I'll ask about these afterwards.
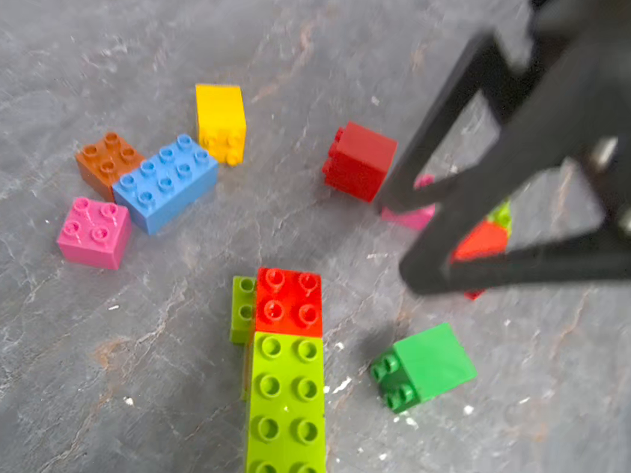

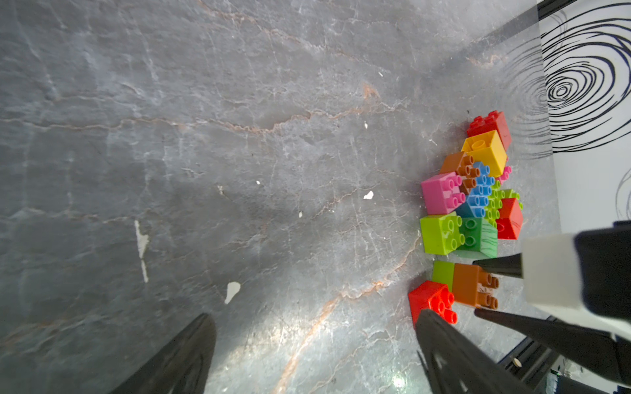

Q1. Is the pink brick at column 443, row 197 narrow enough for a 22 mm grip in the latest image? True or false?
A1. false

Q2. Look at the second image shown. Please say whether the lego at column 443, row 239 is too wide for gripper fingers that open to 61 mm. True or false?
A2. false

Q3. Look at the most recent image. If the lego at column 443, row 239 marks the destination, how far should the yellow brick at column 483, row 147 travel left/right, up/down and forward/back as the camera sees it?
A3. left 81 mm / down 90 mm / back 59 mm

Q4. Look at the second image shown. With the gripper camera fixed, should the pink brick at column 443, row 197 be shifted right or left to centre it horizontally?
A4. left

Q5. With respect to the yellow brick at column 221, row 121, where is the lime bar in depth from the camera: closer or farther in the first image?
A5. closer

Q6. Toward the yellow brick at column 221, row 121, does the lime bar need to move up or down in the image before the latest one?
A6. up

